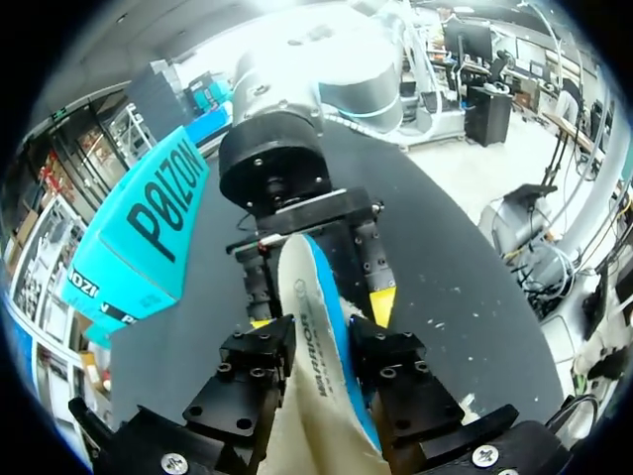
> Looking from the camera, how much further away is point 399,169 than the insole at 311,296?
(1) 27cm
(2) 17cm
2
> The teal shoebox at 148,238 further away than point 405,120?
(1) Yes
(2) No
2
> the camera and point 180,260 more than 10cm apart?
(1) No
(2) Yes
2
> Judging by depth only, is point 414,371 nearer to the viewer than point 219,239?
(1) No
(2) Yes
2
